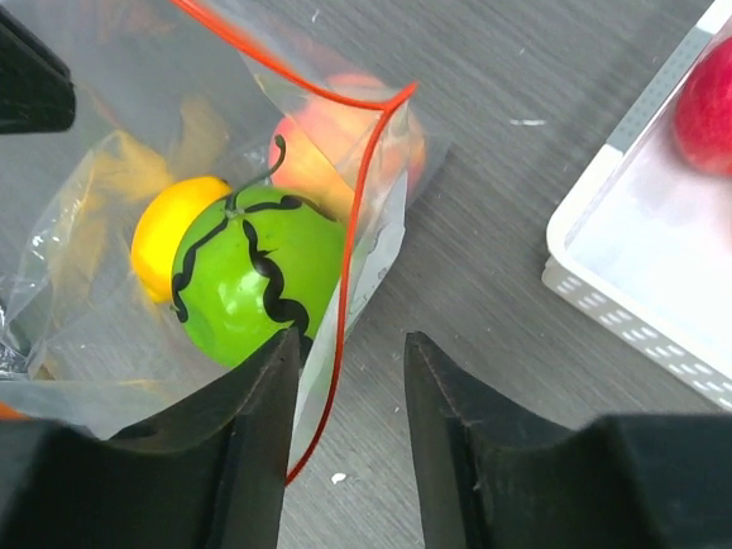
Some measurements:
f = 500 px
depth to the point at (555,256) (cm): 24.1
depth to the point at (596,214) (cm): 32.3
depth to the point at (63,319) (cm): 36.6
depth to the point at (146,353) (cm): 35.1
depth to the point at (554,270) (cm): 27.2
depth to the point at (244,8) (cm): 40.3
